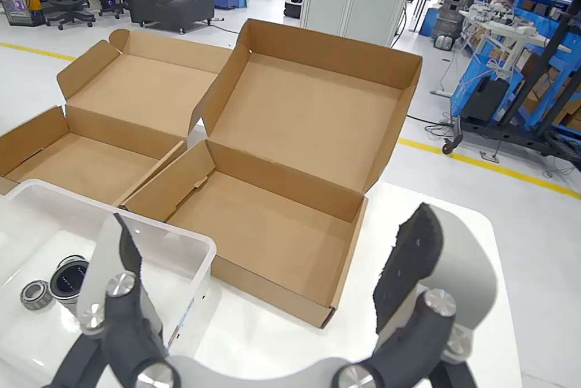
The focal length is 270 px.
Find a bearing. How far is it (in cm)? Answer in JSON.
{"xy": [34, 294], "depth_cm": 34.8}
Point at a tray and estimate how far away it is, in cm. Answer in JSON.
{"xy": [188, 245], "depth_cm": 34.2}
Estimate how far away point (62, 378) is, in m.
0.070
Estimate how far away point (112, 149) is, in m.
0.567
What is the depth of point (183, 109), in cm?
55.2
